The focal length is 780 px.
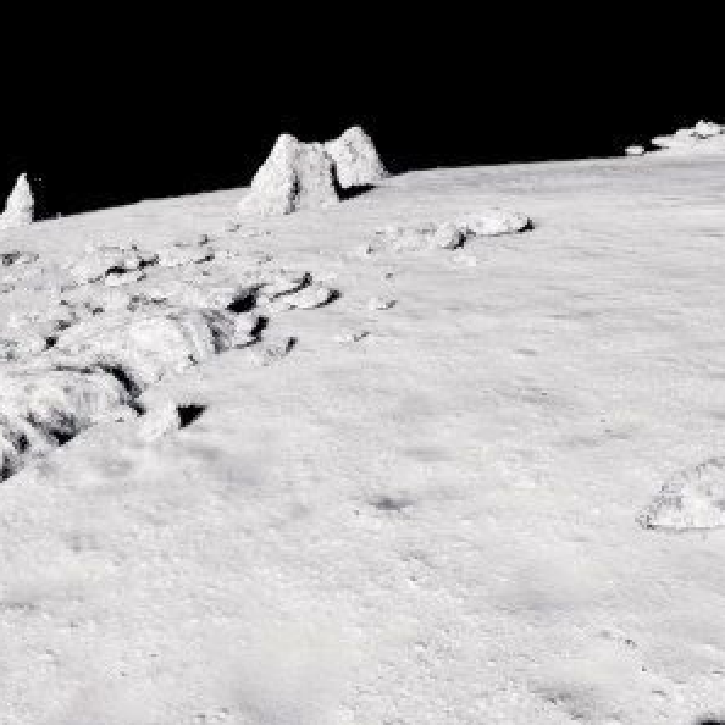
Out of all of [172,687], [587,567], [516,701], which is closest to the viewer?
[516,701]

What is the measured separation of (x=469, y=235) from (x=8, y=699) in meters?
16.1

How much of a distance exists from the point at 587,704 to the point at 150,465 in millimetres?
6683

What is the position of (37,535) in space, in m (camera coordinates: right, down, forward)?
(-3.87, 2.08, 8.98)

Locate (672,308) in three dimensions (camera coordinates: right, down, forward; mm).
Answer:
(4973, -742, 13165)

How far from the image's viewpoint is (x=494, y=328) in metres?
13.4

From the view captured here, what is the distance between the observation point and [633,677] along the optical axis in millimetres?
5847

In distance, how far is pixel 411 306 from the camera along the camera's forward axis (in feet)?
49.8

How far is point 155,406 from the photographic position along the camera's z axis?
40.1 feet

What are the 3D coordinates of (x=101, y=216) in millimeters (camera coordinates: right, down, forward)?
(-11393, -6027, 35710)

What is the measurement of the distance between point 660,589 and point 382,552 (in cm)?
266

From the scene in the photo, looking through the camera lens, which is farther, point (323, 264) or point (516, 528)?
point (323, 264)

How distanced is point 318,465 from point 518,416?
8.78 ft

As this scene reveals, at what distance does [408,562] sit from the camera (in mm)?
7591

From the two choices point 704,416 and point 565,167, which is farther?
point 565,167

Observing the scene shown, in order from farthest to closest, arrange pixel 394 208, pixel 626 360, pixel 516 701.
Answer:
1. pixel 394 208
2. pixel 626 360
3. pixel 516 701

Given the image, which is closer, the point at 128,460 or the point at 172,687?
the point at 172,687

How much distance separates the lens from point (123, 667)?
6.67 meters

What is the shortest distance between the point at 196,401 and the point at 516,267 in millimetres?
7727

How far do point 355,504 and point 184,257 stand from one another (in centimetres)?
1400

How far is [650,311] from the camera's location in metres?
13.2

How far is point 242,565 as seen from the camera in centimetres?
791

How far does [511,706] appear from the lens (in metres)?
5.72
